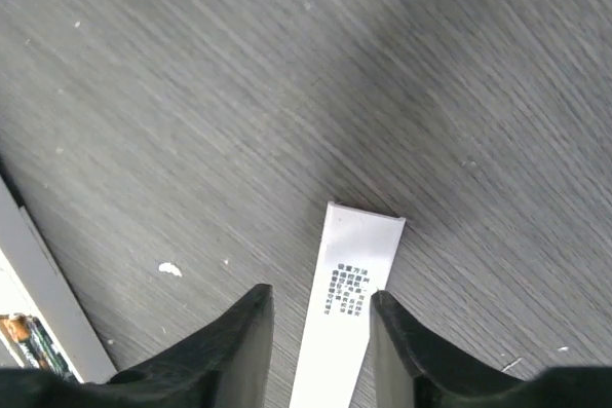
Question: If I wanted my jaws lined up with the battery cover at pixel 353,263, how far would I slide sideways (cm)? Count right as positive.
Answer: 1.3

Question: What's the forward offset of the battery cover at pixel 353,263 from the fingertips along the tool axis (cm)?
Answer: 2.2

